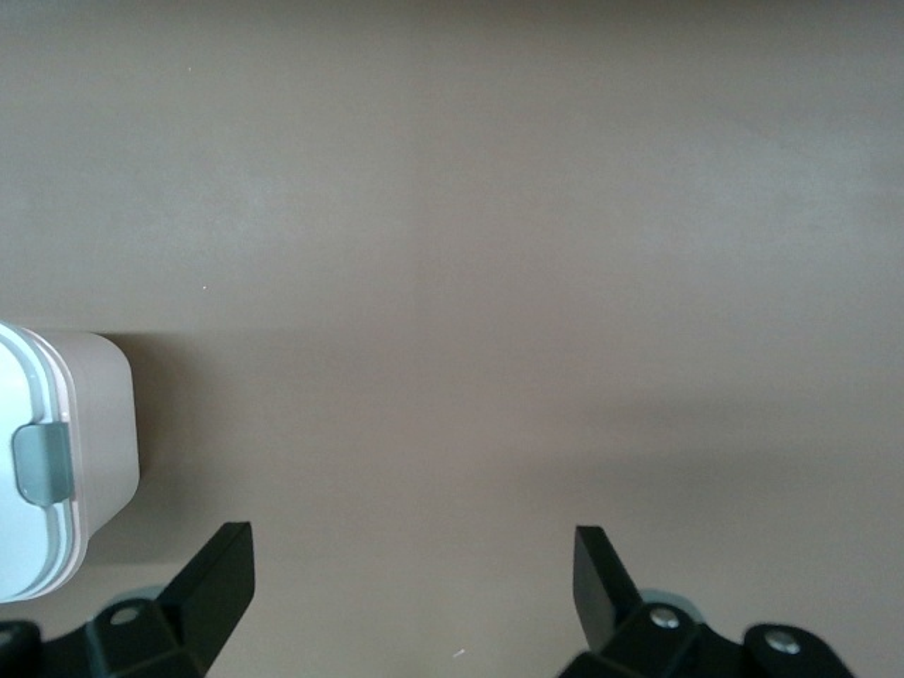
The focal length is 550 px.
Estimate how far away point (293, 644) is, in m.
0.609
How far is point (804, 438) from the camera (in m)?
0.595
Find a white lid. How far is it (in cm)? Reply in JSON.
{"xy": [36, 465], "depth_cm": 42.1}
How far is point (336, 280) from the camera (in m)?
0.570
